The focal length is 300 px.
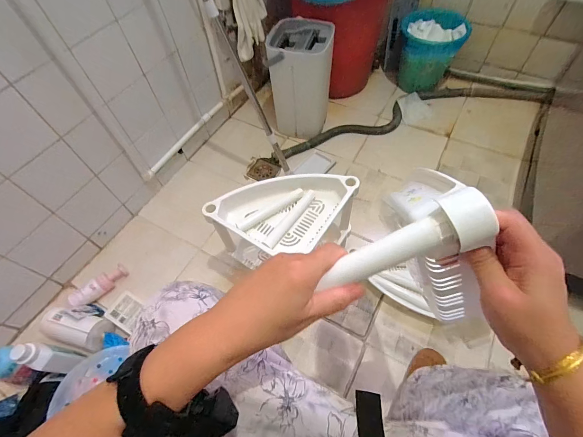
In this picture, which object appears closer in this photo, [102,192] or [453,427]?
[453,427]

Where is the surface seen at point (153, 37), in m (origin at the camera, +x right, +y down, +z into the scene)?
(-0.426, -0.560, 0.918)

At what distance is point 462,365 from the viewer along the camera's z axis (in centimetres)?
80.5

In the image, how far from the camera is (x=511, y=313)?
227mm

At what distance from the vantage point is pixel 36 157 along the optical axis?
77.5 centimetres

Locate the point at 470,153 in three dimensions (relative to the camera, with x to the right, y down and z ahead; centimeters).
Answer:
(74.3, -26.9, 123.4)

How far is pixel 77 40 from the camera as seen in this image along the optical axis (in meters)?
0.734

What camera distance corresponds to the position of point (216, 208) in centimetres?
70.5

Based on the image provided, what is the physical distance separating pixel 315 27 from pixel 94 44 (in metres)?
0.715

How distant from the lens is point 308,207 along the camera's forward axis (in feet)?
2.485

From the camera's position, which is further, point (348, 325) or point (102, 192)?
point (102, 192)

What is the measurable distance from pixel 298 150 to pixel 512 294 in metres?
1.114

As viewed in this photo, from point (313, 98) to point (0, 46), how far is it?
88.4 cm

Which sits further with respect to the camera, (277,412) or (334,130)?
(334,130)

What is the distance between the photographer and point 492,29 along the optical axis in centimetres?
135.1

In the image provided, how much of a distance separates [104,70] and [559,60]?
1.788 m

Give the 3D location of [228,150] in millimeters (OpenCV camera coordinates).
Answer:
(-267, -291, 1262)

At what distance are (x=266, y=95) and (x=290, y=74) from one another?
42.2 cm

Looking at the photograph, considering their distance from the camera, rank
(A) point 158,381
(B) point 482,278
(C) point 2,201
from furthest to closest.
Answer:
(C) point 2,201 > (B) point 482,278 > (A) point 158,381

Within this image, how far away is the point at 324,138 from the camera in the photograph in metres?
1.306

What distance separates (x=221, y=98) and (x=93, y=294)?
888 mm

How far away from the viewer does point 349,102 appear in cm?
151.7

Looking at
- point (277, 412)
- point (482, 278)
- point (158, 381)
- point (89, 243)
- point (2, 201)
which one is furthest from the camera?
point (89, 243)
